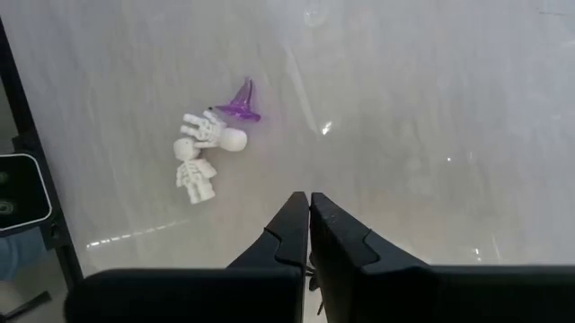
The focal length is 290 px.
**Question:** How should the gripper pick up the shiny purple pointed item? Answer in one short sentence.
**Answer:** Grip it gently around its raised pointed part and lift it straight up.

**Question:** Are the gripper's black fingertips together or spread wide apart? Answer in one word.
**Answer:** Together

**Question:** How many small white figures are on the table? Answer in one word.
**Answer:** Two

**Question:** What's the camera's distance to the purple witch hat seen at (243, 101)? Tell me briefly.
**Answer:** Roughly 152 millimetres from the viewpoint.

